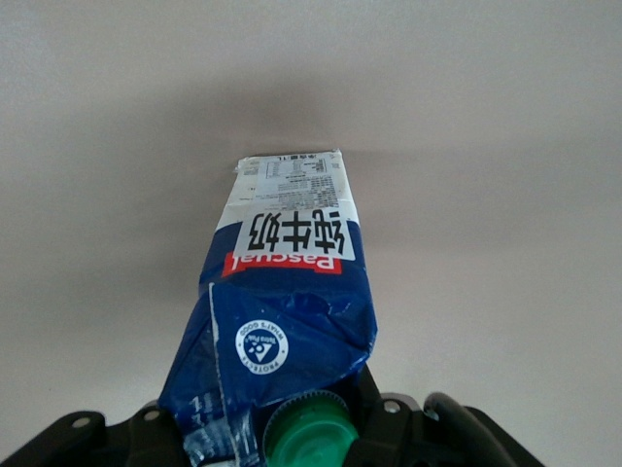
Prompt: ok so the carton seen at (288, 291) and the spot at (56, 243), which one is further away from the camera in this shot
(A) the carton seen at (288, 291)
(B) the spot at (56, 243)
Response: (B)

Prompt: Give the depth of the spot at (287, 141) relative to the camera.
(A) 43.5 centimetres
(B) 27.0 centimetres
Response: (B)

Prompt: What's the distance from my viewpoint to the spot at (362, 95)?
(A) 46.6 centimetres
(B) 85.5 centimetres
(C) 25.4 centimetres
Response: (C)

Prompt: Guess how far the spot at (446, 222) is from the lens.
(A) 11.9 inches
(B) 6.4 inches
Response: (A)

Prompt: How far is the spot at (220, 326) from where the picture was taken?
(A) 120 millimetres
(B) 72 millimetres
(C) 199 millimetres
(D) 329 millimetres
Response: (A)

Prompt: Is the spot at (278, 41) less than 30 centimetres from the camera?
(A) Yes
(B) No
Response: (A)

